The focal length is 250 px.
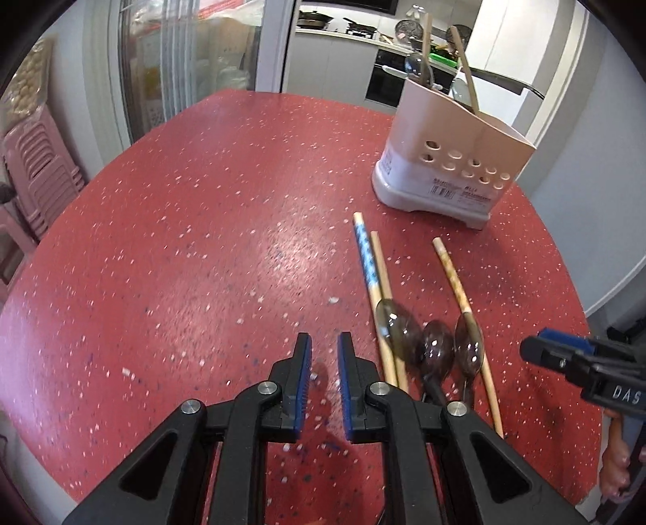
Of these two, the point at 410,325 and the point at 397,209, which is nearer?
the point at 410,325

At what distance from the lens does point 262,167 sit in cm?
26.4

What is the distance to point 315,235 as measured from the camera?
0.214 metres

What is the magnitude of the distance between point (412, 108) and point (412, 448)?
0.778 ft

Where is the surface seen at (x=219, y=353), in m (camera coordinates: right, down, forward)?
(-0.068, 0.049, 0.142)

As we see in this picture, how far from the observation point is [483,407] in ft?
0.475

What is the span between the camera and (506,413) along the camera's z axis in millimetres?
142

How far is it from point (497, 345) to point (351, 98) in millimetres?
2050

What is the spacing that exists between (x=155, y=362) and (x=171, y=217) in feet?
0.451

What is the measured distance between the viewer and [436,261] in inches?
8.77

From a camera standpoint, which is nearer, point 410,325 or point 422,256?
point 410,325

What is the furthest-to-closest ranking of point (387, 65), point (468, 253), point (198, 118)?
point (387, 65) → point (198, 118) → point (468, 253)

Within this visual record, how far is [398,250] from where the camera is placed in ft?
0.726

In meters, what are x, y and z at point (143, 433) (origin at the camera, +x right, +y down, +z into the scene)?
(-0.112, 0.097, 0.099)

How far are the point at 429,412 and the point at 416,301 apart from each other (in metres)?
0.131

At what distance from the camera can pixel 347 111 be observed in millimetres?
454

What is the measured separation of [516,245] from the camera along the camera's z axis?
0.912 ft

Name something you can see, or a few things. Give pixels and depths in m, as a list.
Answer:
- beige utensil holder (452, 162): 0.202 m
- red speckled table (182, 242): 0.185 m
